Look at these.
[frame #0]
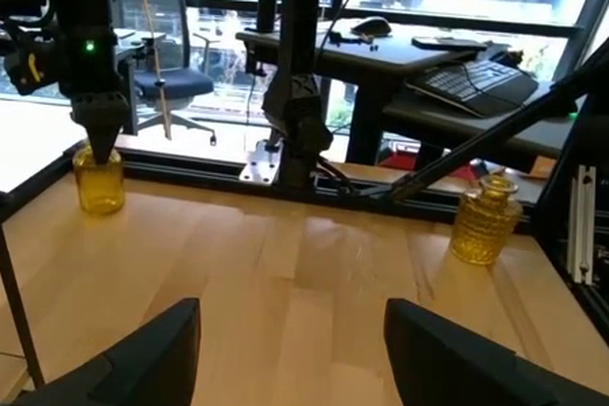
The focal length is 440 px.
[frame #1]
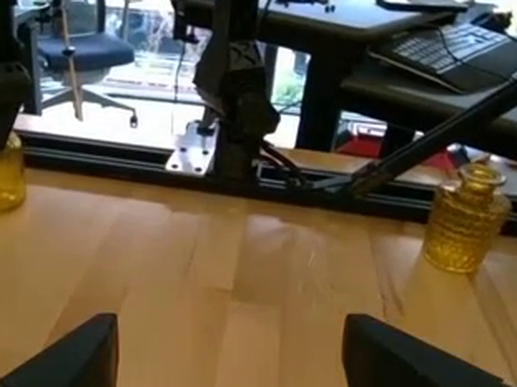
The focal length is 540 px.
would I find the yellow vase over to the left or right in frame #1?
right

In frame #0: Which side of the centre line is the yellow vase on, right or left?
right

